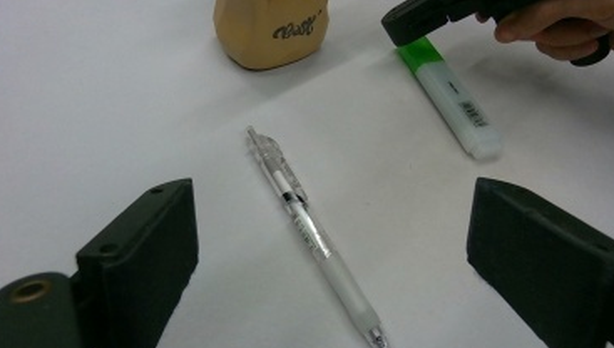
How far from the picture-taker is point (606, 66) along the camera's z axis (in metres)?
0.323

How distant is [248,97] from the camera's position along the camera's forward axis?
0.248 metres

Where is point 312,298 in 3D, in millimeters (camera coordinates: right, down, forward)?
(2, 61, 177)

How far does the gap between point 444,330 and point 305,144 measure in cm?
12.9

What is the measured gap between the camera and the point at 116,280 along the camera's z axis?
63 millimetres

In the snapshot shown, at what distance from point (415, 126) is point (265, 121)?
10.4cm

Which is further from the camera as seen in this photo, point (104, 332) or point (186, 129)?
point (186, 129)

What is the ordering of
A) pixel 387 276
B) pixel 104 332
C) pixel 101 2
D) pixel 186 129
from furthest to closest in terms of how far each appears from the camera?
pixel 101 2 → pixel 186 129 → pixel 387 276 → pixel 104 332

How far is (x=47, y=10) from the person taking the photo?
0.906ft

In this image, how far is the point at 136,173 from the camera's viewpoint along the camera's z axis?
0.205 m

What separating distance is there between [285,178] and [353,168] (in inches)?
1.80

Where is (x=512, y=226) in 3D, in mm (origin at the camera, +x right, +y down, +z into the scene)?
(46, 12, 81)

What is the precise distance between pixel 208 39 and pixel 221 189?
0.452 ft

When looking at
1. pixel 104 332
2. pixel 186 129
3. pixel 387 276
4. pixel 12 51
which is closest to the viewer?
pixel 104 332

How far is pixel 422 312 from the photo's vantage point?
180 millimetres

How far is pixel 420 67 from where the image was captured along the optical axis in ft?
0.875

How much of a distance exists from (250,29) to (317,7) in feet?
0.157

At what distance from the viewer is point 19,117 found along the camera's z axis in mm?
216

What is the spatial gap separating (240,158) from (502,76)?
0.744 feet

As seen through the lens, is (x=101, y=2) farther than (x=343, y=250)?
Yes

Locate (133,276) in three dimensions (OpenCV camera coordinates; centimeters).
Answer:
(-3.2, 1.9, 6.6)

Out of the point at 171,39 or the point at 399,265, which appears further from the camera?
the point at 171,39

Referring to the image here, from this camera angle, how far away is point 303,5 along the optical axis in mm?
232
